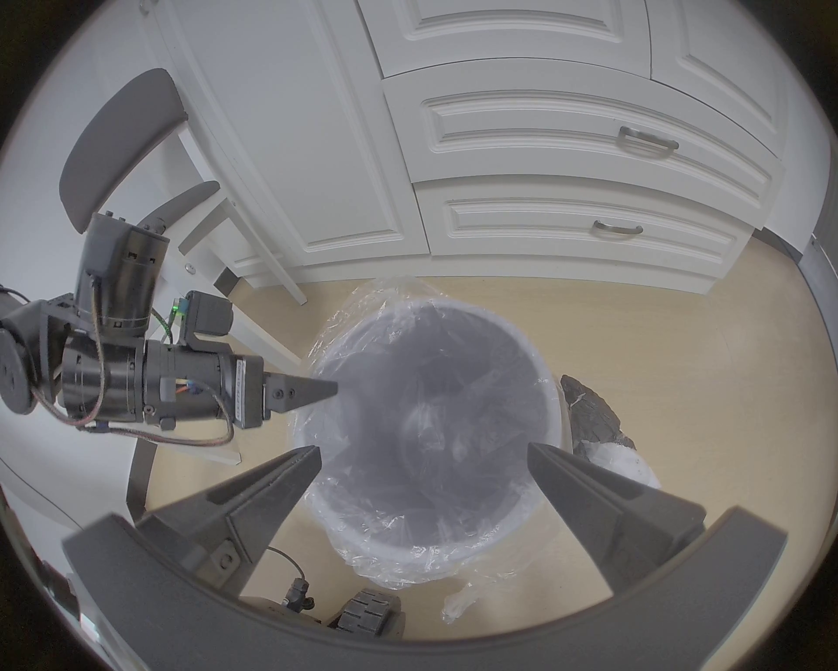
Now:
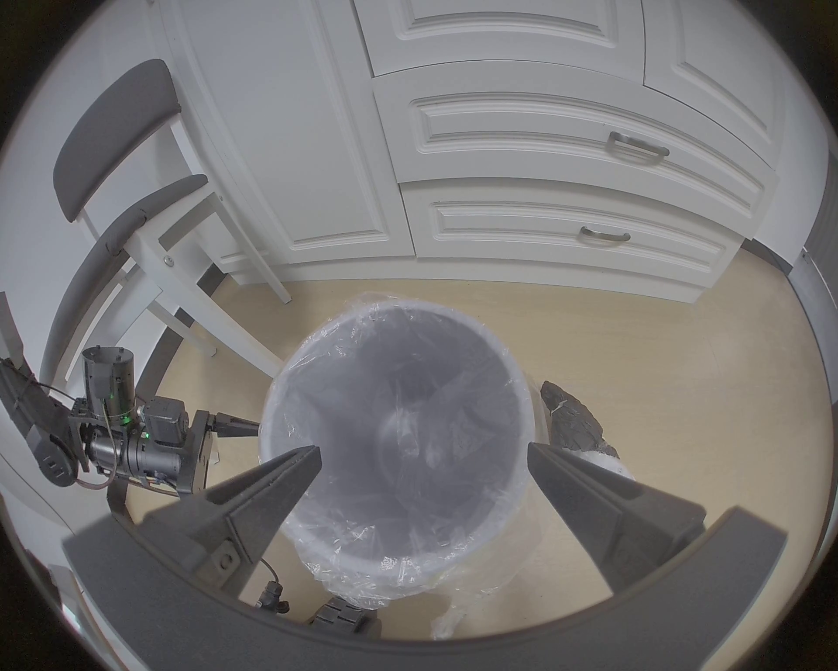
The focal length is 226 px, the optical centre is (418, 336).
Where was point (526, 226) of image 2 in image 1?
[540, 221]
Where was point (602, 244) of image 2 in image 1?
[616, 238]
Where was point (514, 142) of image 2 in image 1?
[527, 139]
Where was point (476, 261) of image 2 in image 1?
[490, 257]
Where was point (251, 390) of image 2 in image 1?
hidden
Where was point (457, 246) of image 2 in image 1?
[472, 243]
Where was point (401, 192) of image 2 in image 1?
[415, 192]
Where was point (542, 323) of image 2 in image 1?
[558, 317]
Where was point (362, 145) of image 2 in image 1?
[374, 146]
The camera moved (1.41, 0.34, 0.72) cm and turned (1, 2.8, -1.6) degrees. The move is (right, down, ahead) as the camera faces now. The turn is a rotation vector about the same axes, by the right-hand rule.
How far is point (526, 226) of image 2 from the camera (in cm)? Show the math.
Same point in image 1: (540, 221)
Lens distortion: too large to triangulate
Estimated depth: about 38.3 cm
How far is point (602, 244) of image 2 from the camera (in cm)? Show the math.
Same point in image 1: (616, 238)
Lens distortion: too large to triangulate
Estimated depth: about 36.1 cm
